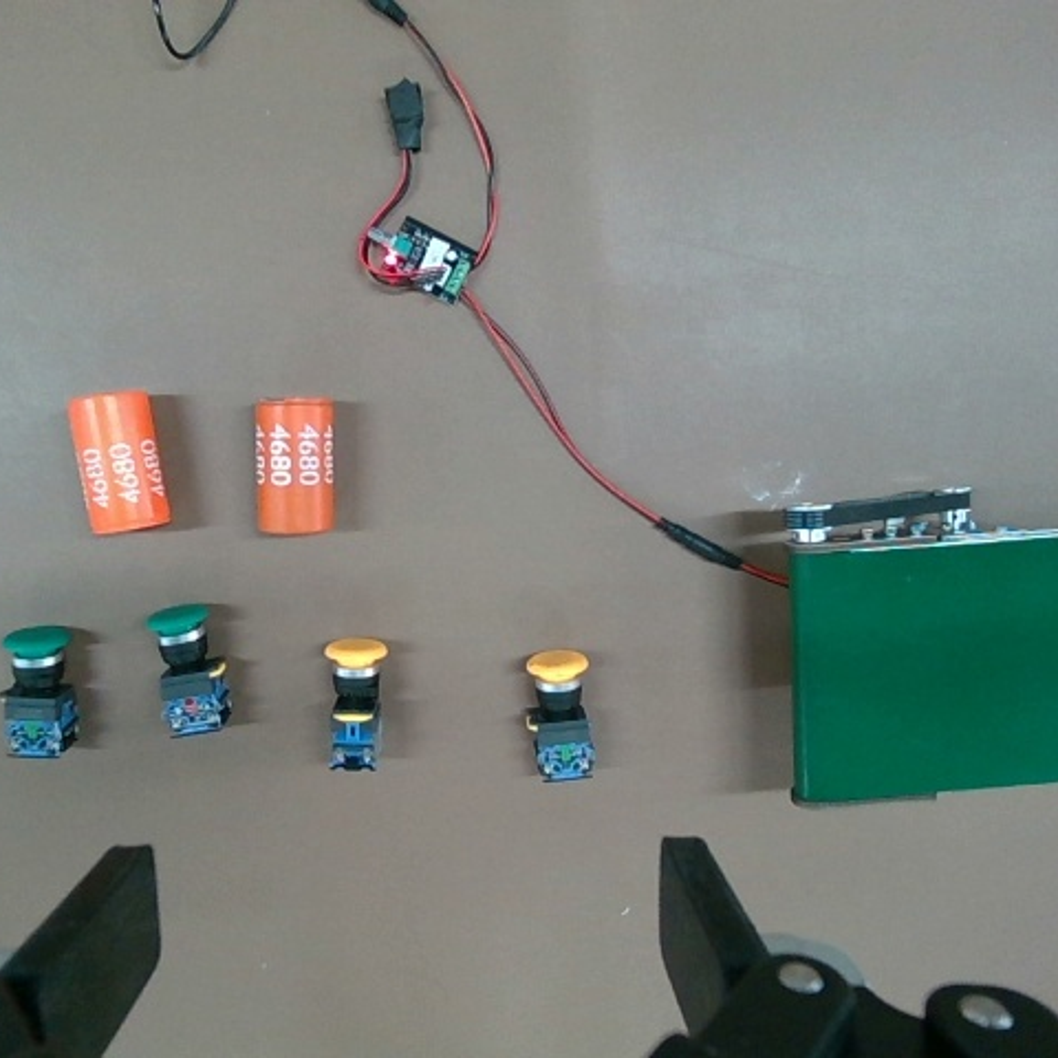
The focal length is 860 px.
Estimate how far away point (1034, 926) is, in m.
0.588
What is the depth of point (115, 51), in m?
0.505
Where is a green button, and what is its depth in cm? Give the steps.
Position in the image: (42, 640)
Opposite edges: (3, 642), (67, 642)
Size in the image = 67 - 3 = 64 px
Actual size ≈ 3.8 cm
Depth = focal length × actual size / size in the image = 860 × 3.8 / 64 = 51.1 cm
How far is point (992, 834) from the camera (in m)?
0.578
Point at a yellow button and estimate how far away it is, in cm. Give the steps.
Position in the image: (344, 651)
Opposite edges: (325, 654), (386, 654)
Size in the image = 386 - 325 = 61 px
Actual size ≈ 3.8 cm
Depth = focal length × actual size / size in the image = 860 × 3.8 / 61 = 53.6 cm
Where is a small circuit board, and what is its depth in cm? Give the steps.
Position in the image: (424, 252)
Opposite edges: (391, 241), (465, 279)
Size in the image = √((465 - 391)² + (279 - 241)²) = 83 px
Actual size ≈ 5.0 cm
Depth = focal length × actual size / size in the image = 860 × 5.0 / 83 = 51.8 cm
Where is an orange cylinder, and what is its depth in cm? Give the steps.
Position in the image: (111, 424)
Opposite edges: (106, 394), (132, 530)
Size in the image = √((132 - 106)² + (530 - 394)²) = 138 px
Actual size ≈ 8.1 cm
Depth = focal length × actual size / size in the image = 860 × 8.1 / 138 = 50.5 cm
